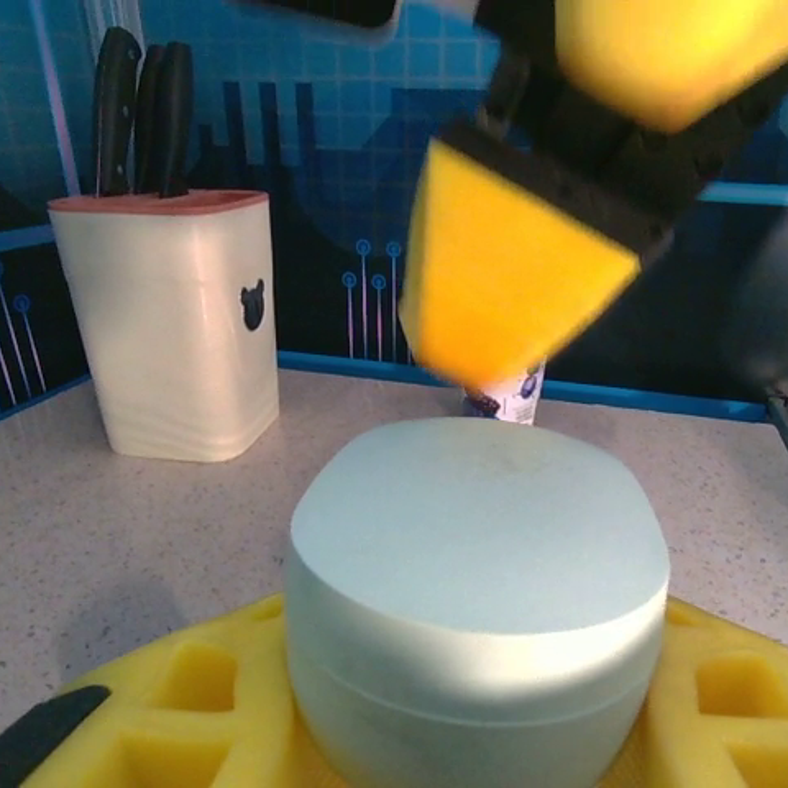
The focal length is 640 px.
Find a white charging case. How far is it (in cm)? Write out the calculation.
Location: (476, 562)
Endpoints: (286, 603), (665, 603)
Apparent span = 665 - 286 = 379 px
Physical span ~ 3.4 cm
Distance = focal length * physical span / apparent span = 640 * 3.4 / 379 = 5.7 cm
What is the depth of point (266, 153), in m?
0.71
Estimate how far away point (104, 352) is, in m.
0.49
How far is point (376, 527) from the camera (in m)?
0.06
